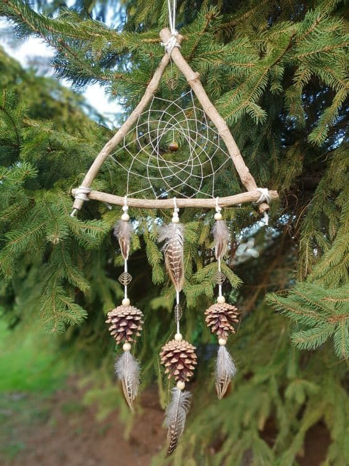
how big is the long brown feather at 173,253 lengthwise
Round it. 8 cm
the pine cone at 179,359 how wide
Round it. 4 cm
Hey, how wide's the long brown feather at 173,253? Round it. 2 cm
